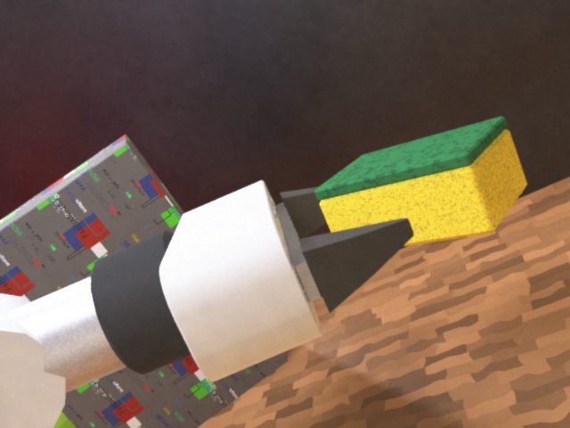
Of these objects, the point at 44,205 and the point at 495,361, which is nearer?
the point at 495,361

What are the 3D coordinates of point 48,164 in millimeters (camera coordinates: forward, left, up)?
(813, 310, 65)

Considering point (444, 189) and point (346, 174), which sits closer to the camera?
point (444, 189)

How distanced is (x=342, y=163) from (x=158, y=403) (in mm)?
385

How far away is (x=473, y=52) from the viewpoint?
66.7 centimetres

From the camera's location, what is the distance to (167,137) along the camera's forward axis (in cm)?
76.9

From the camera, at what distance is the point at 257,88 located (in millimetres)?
722

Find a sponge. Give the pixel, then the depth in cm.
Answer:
(430, 185), 28.0 cm

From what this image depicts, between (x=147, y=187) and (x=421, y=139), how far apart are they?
0.20 meters

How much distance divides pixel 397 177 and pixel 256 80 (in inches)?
18.08

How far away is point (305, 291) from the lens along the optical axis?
25.3 cm

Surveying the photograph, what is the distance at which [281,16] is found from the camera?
679 mm

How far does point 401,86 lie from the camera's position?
69.7 centimetres

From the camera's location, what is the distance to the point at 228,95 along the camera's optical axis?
0.73 meters

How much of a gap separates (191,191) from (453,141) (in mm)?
544

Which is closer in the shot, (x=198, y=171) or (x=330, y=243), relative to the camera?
(x=330, y=243)

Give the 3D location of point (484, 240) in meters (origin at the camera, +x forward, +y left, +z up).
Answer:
(0.479, -0.154, -0.020)

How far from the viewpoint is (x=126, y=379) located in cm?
46.1
